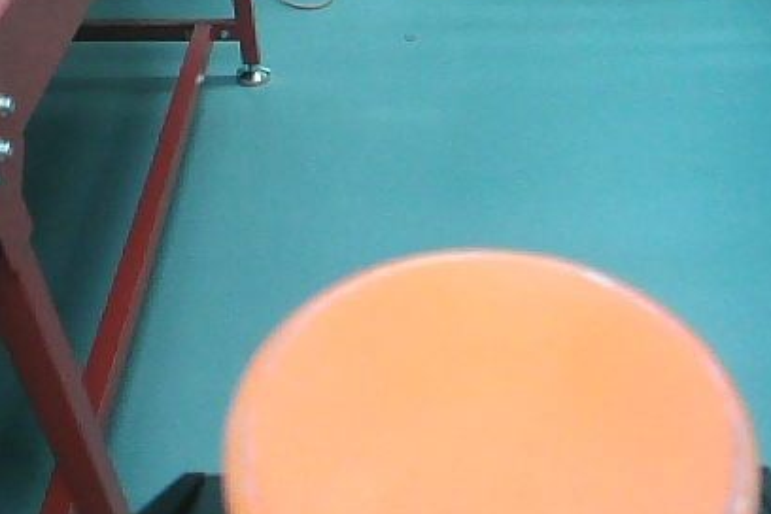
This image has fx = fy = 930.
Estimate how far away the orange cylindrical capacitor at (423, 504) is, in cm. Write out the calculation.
Actual size ≈ 4.9 cm
Edges: (225, 504), (758, 504)
Apparent size = 758 - 225 = 533 px
Depth = focal length * actual size / apparent size = 930 * 4.9 / 533 = 8.5 cm
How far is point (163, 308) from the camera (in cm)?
157.2
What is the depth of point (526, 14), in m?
2.353
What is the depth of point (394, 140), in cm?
194.2
